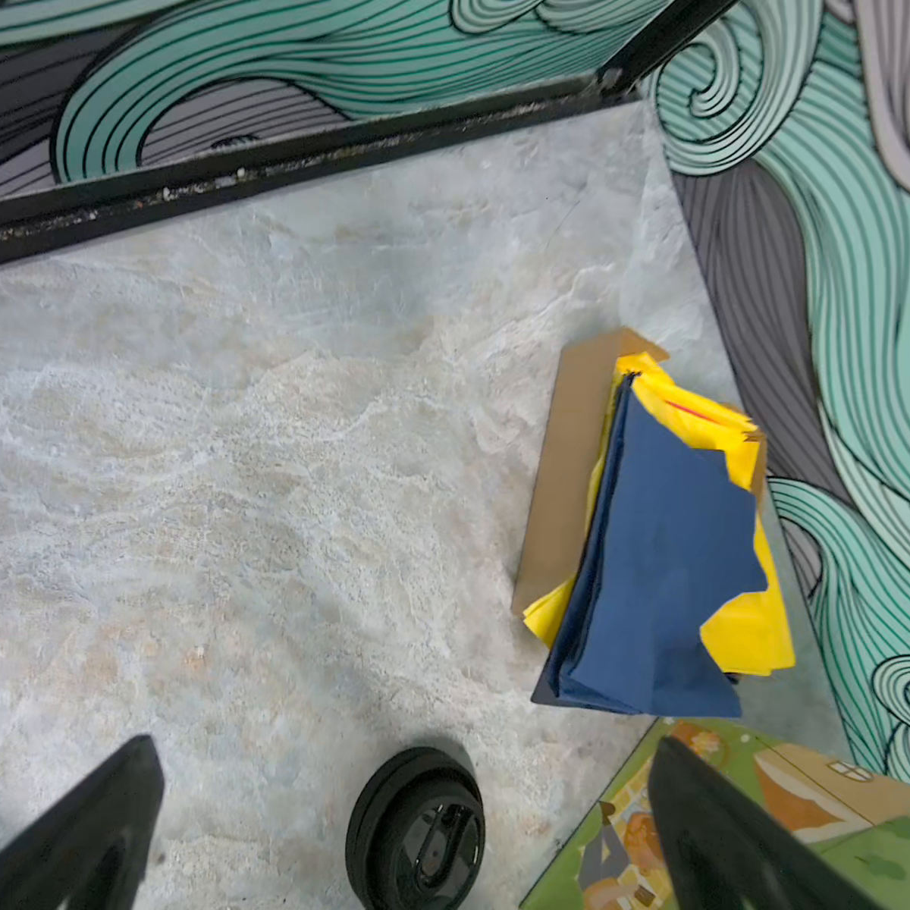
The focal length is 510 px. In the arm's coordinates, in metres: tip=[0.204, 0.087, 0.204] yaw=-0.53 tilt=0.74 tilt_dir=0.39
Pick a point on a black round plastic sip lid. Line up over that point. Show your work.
Black round plastic sip lid: pixel (413, 836)
Going straight down, the gripper lands at: (210, 606)
Gap right in the picture ≈ 0.108 m
Gap up in the picture ≈ -0.122 m
Picture right, in the arm's axes = (cos(yaw), sin(yaw)) = (cos(-0.53), sin(-0.53)) = (0.863, -0.506)
Picture up, in the arm's axes = (-sin(yaw), cos(yaw)) = (0.506, 0.863)
Move = gap right · picture right + gap up · picture up = 0.108 · (0.863, -0.506) + (-0.122) · (0.506, 0.863) = (0.031, -0.160) m
New position = tip + move = (0.204, 0.087) + (0.031, -0.160) = (0.235, -0.073) m
Distance to move = √(0.031² + (-0.160)²) = 0.163 m
Lined up before moving (within 0.02 m)? 0.163 ≥ 0.02, so no
